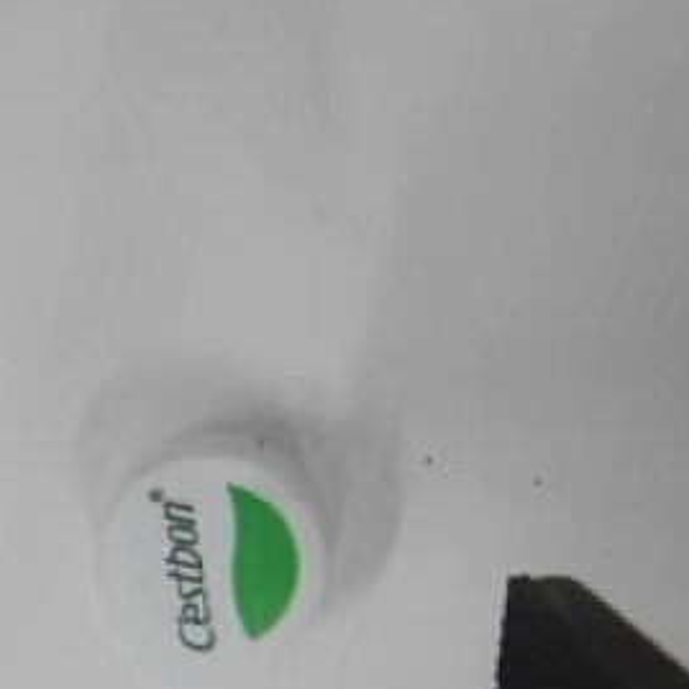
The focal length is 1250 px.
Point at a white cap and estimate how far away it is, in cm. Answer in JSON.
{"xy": [211, 544], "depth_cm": 16.8}
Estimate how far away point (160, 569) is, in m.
0.170
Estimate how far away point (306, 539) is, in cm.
16.6
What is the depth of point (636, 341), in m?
0.156
